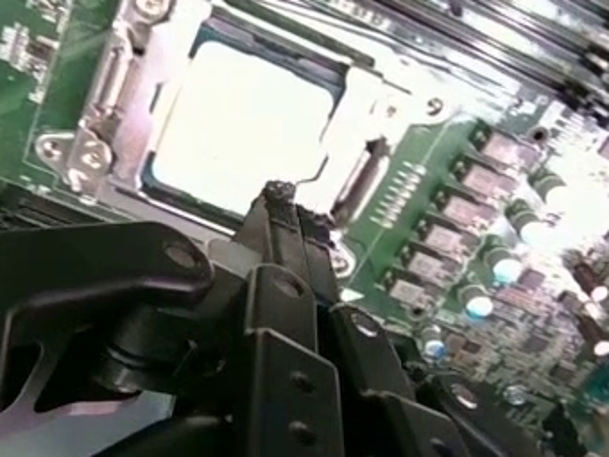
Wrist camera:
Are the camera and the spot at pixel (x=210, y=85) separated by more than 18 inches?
no
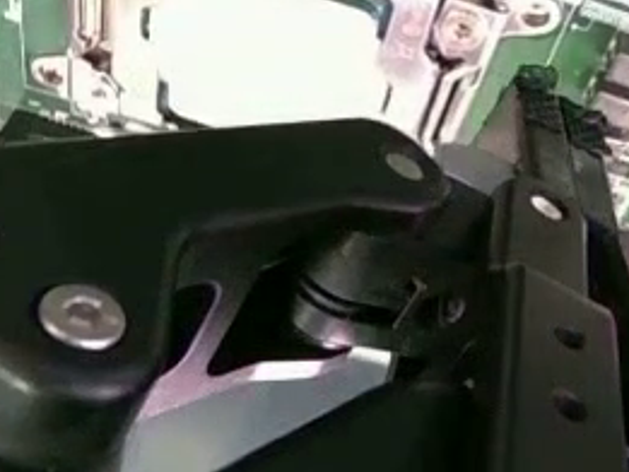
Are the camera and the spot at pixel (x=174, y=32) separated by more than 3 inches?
yes
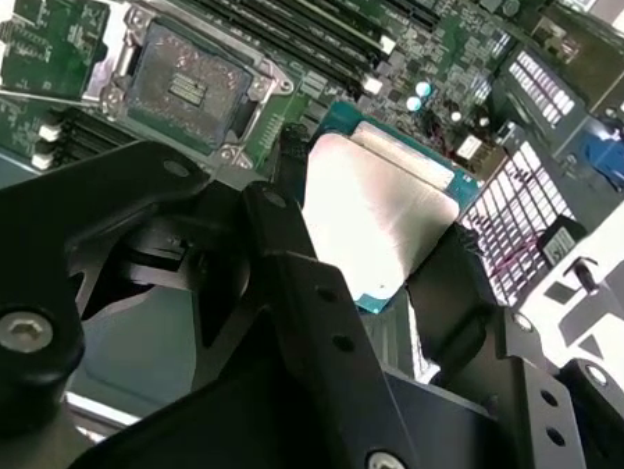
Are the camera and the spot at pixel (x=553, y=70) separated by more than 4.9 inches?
yes
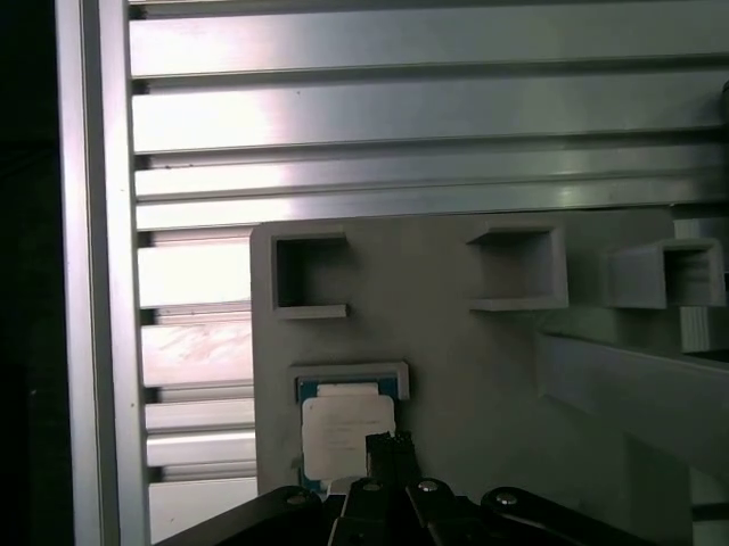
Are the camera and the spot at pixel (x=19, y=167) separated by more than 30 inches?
yes
